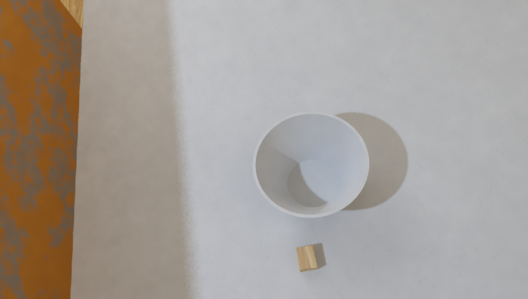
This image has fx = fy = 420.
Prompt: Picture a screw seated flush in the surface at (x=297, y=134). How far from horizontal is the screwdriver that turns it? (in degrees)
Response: 24°

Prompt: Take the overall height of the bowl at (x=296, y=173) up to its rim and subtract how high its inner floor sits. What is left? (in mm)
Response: 79 millimetres

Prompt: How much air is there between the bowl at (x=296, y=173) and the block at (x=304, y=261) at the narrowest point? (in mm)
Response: 43 millimetres

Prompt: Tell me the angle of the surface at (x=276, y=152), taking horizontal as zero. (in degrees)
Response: 66°

